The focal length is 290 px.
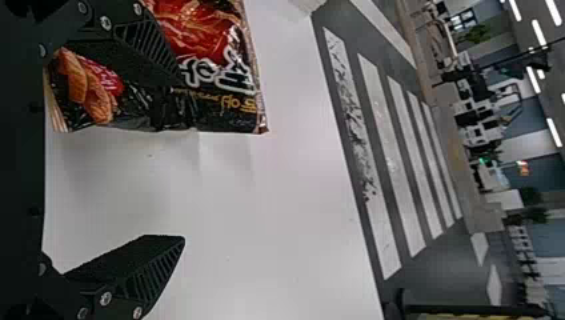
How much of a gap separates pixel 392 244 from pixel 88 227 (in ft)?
8.691

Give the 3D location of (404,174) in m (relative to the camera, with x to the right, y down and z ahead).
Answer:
(1.368, 0.178, 3.366)

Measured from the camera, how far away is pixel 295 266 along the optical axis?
1.217 ft

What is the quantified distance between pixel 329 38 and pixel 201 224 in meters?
2.752

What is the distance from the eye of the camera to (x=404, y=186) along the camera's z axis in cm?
324.1

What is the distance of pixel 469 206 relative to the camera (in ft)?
18.729

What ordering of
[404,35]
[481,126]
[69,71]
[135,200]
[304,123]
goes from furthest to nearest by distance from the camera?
[481,126]
[404,35]
[304,123]
[135,200]
[69,71]

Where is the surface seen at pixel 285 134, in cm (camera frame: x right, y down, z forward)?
(-0.2, -3.8, 44.0)

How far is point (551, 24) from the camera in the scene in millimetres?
6938

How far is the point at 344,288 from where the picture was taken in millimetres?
443

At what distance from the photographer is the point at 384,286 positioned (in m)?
2.209

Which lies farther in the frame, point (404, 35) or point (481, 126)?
point (481, 126)

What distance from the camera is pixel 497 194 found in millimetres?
8918

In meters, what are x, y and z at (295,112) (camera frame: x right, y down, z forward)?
(0.013, -0.076, 0.478)

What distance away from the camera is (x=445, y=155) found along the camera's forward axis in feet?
18.860

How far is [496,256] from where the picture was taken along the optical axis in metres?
7.669

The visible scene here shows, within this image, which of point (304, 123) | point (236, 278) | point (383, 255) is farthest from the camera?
point (383, 255)

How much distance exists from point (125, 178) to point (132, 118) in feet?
0.175

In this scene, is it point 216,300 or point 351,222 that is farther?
point 351,222

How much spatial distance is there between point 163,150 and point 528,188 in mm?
14017

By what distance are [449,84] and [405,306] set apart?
507.3 cm

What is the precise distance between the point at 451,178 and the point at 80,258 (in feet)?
20.897

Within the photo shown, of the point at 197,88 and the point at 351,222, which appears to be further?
the point at 351,222
